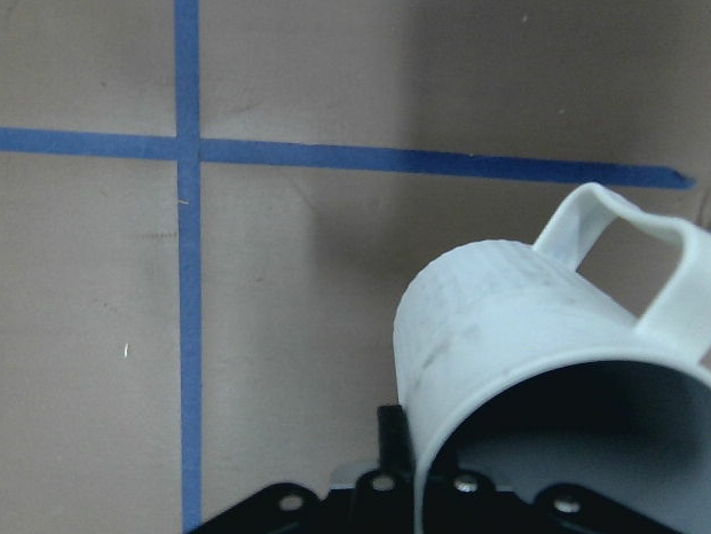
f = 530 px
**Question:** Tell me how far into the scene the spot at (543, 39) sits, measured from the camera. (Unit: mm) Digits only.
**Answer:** 227

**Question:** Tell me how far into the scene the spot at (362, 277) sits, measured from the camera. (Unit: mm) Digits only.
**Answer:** 253

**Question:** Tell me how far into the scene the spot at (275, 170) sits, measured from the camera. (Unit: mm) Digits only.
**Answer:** 238

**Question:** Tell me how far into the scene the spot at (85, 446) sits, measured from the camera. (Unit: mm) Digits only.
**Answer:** 270

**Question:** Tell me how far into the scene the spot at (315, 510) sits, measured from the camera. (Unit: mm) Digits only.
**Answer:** 107

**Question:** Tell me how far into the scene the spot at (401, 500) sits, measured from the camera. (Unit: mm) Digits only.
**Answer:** 109

